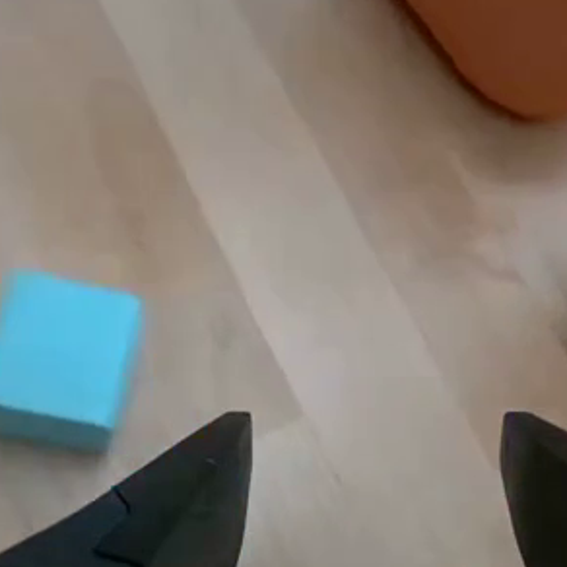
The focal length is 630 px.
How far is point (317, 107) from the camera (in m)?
0.216
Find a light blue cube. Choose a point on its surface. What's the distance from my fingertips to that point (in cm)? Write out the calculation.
Where the fingertips would meet: at (377, 434), depth ≈ 10.9 cm
Light blue cube: at (47, 391), depth ≈ 12.7 cm
Forward = object depth − fingertip depth = 12.7 − 10.9 = 1.8 cm
Right of the fingertips ≈ -6.5 cm
Down from the fingertips ≈ -0.5 cm
Total distance = √(forward² + right² + down²) = √(1.8² + (-6.5)² + (-0.5)²) = 6.8 cm
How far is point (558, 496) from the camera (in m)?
0.083
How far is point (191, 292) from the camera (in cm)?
17.6
